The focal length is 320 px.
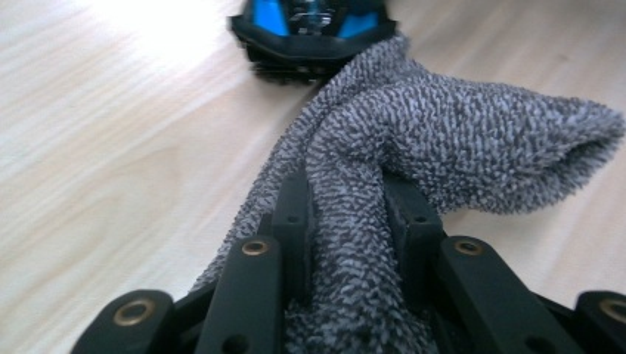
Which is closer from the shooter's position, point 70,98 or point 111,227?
point 111,227

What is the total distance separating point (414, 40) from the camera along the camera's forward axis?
0.17m

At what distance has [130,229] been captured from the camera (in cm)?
12.7

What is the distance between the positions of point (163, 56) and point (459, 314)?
172 mm

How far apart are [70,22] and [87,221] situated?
4.71 inches

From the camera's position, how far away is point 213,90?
0.511ft

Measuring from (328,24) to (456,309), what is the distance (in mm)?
120

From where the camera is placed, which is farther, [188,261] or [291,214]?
[188,261]

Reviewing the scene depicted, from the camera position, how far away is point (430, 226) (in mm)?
71

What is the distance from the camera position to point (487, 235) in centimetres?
12.8

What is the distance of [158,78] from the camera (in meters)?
0.16

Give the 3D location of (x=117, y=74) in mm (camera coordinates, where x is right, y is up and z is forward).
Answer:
(-98, 51, 159)

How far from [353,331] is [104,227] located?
11.2 cm

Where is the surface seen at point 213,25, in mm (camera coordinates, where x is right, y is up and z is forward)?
(-55, 83, 174)

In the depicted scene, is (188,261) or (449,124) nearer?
(449,124)

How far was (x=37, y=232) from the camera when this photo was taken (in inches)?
4.95

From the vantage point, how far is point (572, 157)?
8.7 centimetres

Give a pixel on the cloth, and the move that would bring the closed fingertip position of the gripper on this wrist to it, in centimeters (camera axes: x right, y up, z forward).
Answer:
(456, 133), offset (2.9, 1.9, -2.9)
